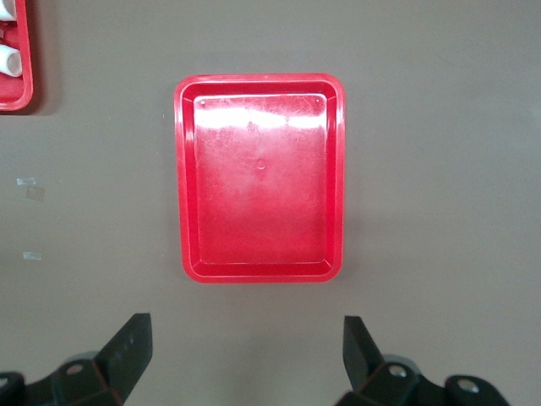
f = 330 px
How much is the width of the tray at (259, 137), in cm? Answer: 26.3
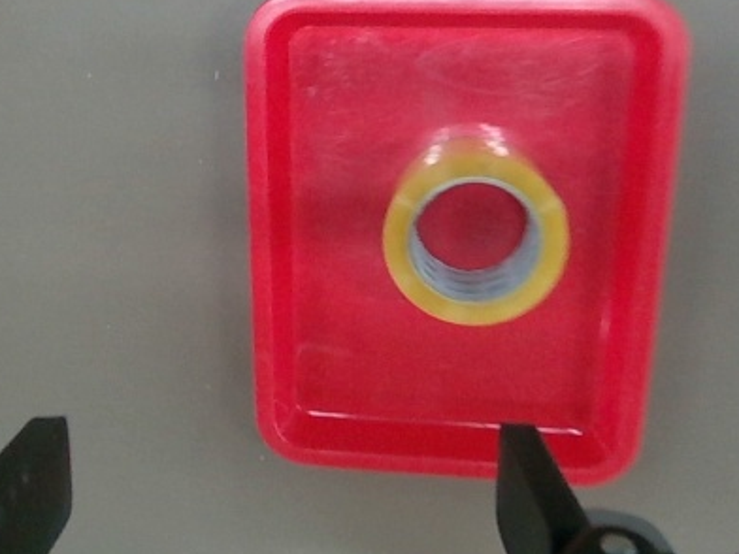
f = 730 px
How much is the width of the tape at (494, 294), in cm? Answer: 11.8
